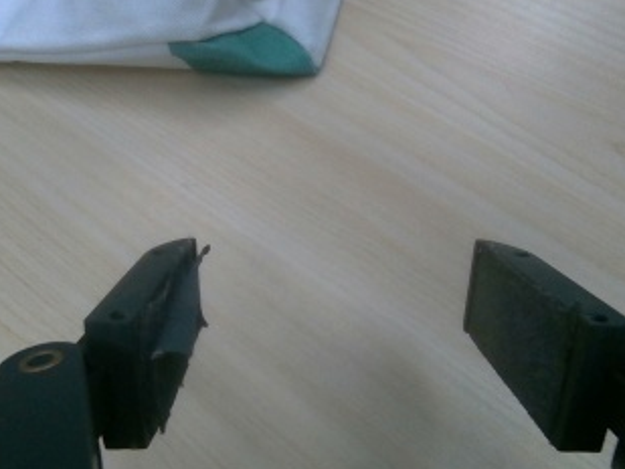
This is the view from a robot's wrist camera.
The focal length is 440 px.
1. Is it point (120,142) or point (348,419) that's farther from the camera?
point (120,142)
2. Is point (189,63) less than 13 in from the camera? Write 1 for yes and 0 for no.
1
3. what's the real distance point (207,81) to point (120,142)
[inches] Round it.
approximately 2 in
